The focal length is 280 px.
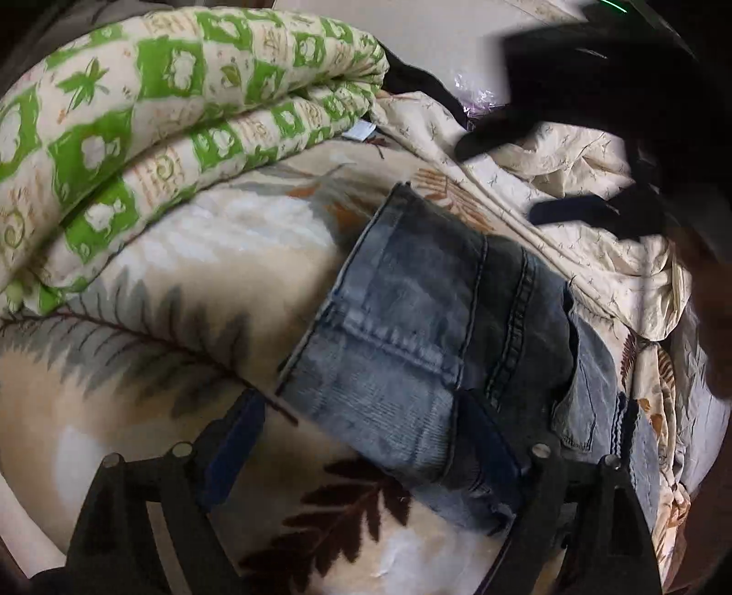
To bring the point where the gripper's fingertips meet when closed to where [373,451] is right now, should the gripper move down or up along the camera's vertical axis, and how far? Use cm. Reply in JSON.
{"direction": "down", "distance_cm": 2.4}

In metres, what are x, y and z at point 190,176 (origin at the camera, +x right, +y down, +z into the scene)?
(-0.128, -0.103, 0.163)

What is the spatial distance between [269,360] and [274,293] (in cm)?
4.2

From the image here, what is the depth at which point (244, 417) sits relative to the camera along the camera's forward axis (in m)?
0.087

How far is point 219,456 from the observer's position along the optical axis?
0.220 ft

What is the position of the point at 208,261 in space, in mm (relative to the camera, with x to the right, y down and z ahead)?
(-95, -33, 154)

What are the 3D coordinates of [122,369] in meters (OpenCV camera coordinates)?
(-0.123, 0.028, 0.104)

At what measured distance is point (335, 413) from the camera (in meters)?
0.111

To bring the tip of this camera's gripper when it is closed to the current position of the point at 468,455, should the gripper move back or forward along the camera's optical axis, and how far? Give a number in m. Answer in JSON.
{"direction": "back", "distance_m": 0.021}

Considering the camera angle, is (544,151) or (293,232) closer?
(293,232)

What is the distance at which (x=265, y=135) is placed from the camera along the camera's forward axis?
20.8 centimetres

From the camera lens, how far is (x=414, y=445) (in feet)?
0.364

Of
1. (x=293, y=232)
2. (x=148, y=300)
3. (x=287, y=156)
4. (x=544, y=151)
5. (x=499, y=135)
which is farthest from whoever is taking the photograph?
(x=544, y=151)

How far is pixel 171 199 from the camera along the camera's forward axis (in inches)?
6.20

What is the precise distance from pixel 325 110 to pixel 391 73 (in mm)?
287

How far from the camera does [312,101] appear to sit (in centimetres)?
25.3

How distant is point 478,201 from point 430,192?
0.311 feet

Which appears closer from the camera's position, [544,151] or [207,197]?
[207,197]

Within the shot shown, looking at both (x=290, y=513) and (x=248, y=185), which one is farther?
(x=248, y=185)

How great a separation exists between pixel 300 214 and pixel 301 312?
0.088 meters

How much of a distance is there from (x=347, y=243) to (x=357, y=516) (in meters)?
0.175

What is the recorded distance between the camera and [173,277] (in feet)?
0.460

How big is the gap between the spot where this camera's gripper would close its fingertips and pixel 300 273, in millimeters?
83

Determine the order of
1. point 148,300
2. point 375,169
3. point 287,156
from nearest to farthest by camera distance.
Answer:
point 148,300
point 287,156
point 375,169

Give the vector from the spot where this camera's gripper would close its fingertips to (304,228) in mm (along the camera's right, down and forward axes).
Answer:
(-41, -97, 65)

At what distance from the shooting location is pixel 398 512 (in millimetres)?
116

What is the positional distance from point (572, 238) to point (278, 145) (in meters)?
0.496
